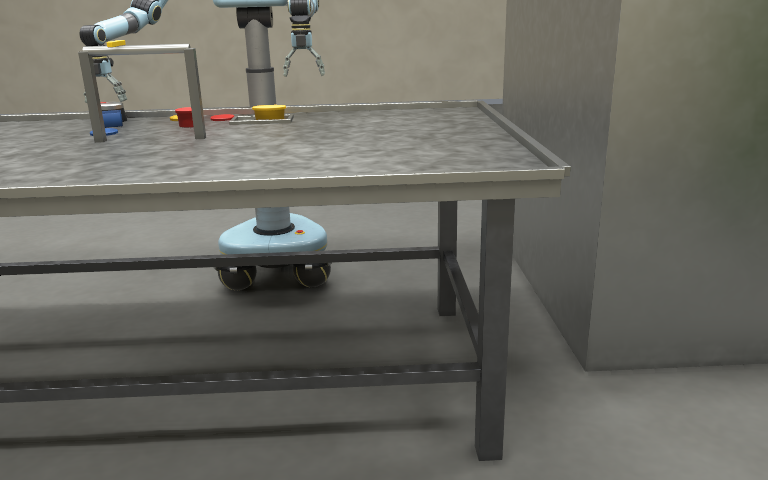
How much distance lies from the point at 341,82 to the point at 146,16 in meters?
6.253

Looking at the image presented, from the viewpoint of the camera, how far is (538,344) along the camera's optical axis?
247.9cm

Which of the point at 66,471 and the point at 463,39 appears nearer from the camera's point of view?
the point at 66,471

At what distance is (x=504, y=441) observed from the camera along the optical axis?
6.360ft

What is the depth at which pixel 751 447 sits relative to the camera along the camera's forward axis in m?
1.886

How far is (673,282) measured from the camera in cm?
218.1

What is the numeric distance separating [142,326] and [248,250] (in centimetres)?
54.6

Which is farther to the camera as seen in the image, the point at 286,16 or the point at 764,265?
the point at 286,16

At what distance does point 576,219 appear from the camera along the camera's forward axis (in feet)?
7.608

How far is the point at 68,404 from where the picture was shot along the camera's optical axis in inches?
85.72

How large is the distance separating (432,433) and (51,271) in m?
1.685

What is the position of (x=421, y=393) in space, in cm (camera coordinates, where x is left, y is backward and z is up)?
(-12.8, -218.7, -52.6)

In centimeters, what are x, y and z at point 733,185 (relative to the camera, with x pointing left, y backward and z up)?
(-113.2, -206.9, 17.7)

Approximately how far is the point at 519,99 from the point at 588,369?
138.8 centimetres

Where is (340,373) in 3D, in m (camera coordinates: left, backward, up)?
(0.120, -1.764, -0.369)

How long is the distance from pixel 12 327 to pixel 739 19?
2947 mm

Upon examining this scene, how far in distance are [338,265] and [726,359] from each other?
1790 mm

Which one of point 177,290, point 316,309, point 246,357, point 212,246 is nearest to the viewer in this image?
point 246,357

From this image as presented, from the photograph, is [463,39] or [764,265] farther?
[463,39]

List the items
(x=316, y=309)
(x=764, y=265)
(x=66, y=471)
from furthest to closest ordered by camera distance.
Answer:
(x=316, y=309)
(x=764, y=265)
(x=66, y=471)

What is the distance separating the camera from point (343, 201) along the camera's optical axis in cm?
151.0

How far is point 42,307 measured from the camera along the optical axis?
2.898 metres

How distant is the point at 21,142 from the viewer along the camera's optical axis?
2.080 m
